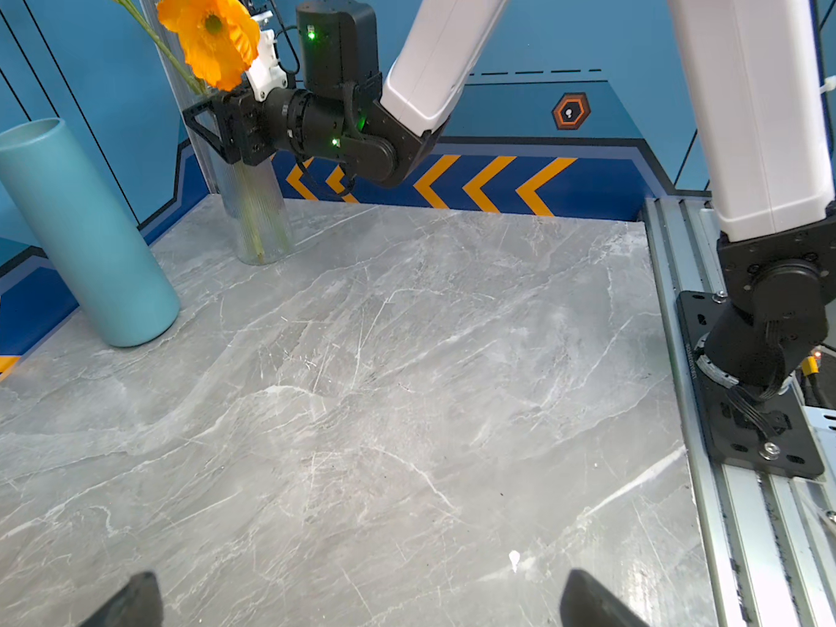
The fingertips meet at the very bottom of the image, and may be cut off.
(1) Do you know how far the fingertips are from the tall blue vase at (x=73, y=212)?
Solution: My estimate: 44.2 cm.
